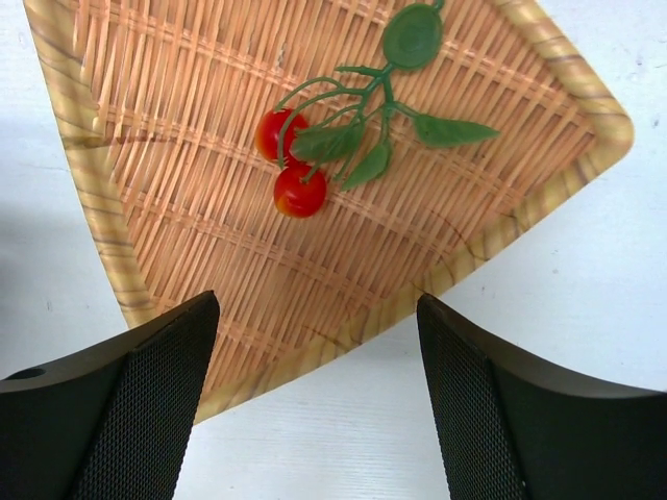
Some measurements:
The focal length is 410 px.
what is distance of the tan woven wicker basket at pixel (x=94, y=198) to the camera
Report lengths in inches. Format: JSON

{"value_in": 7.0}

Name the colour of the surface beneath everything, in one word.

White

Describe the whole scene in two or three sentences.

A woven wicker tray with a thicker, yellowish rim rests on a white surface, partly cut off by the top of the photo. Inside it are two shiny red fruits that look like cherry tomatoes, attached to or beside a green stem with several leaves. Two black, ridged gripper fingers reach in from the bottom corners.

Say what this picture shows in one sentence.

Two small red tomato-like fruits with a green plastic-looking leafy stem lie in a tan woven tray, with two black gripper fingers in the foreground.

